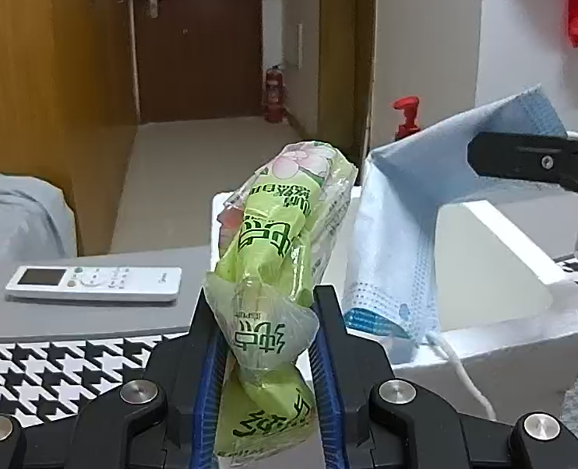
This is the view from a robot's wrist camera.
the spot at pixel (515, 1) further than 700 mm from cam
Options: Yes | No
Yes
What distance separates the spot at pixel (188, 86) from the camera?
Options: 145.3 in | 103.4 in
145.3 in
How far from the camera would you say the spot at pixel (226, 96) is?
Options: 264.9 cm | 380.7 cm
380.7 cm
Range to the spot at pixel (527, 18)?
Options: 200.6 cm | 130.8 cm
130.8 cm
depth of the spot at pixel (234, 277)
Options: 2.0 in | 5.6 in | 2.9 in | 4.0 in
4.0 in
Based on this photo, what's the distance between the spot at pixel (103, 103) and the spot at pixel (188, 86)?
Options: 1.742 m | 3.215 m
1.742 m
